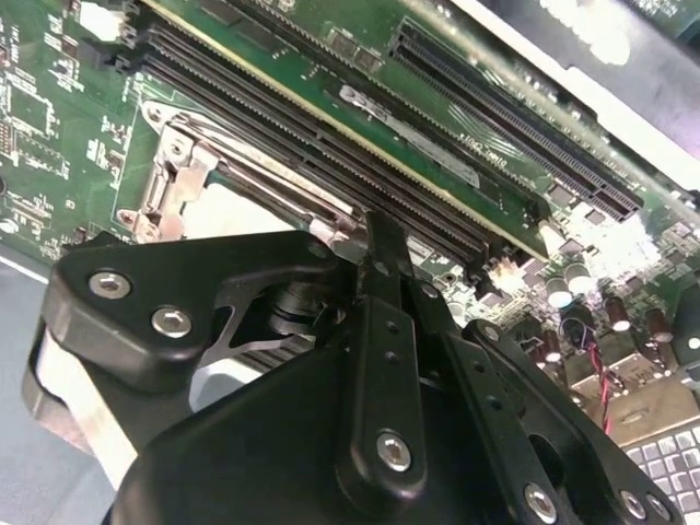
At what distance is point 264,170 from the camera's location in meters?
0.16

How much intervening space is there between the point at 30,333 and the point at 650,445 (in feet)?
0.88

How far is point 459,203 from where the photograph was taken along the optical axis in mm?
116

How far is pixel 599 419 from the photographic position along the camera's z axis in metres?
0.18

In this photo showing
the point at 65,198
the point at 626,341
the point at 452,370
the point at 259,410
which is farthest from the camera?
the point at 65,198

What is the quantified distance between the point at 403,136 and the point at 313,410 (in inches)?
3.14

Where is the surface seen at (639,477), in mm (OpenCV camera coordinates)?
(59, 44, 86)

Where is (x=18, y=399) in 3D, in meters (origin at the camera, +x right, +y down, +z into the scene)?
(-0.142, 0.060, 0.184)

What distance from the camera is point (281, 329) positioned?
113 mm

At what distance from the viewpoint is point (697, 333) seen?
15.9 centimetres

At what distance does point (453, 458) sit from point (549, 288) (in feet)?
0.36

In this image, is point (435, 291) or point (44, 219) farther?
point (44, 219)

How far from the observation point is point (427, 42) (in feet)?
0.38

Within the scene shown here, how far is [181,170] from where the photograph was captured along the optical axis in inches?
6.29

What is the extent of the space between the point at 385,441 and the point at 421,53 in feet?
0.32

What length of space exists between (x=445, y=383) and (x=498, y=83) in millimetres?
86

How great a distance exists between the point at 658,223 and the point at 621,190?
1.08 inches

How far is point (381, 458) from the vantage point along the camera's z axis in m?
0.06

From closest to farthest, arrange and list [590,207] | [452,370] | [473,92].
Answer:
1. [452,370]
2. [473,92]
3. [590,207]

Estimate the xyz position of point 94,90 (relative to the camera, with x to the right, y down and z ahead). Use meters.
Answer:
(-0.091, -0.061, 0.154)

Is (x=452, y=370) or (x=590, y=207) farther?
(x=590, y=207)

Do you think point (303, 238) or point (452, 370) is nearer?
point (452, 370)

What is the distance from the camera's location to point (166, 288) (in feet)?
0.26
